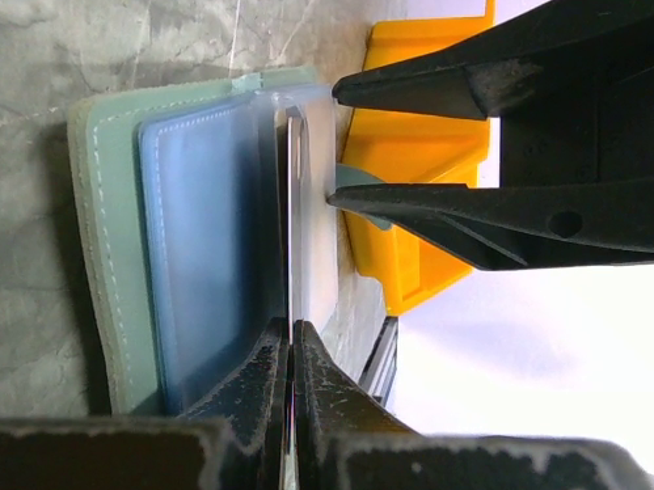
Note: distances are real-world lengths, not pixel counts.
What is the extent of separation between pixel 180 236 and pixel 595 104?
6.05 inches

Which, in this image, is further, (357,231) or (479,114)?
(357,231)

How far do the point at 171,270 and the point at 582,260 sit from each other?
0.146 meters

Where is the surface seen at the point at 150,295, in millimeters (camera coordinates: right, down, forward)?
(-35, 10, 99)

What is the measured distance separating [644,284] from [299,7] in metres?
0.558

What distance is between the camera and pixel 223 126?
0.120 metres

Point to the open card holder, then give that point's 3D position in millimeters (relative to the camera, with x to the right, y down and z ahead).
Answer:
(102, 240), at (-37, -1, 84)

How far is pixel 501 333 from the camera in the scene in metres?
0.650

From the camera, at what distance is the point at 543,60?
6.81 inches

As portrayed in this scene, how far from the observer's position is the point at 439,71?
179 mm

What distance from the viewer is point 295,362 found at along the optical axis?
114 millimetres

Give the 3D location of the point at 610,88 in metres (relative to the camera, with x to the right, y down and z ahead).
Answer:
(0.095, -0.053, 0.180)

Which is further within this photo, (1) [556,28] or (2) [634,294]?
(2) [634,294]

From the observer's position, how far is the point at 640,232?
0.146 m

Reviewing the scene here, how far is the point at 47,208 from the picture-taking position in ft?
0.270

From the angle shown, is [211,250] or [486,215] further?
[486,215]

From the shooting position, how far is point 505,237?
0.193m

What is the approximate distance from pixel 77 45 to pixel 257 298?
0.277ft
